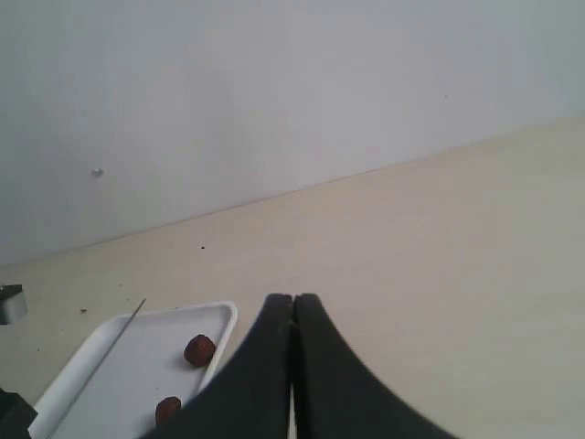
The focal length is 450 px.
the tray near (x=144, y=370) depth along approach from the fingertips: 261 millimeters
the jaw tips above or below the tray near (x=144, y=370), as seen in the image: Above
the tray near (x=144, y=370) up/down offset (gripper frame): Down by 239 millimeters
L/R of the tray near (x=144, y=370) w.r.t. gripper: Left
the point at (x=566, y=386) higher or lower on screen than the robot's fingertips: Lower
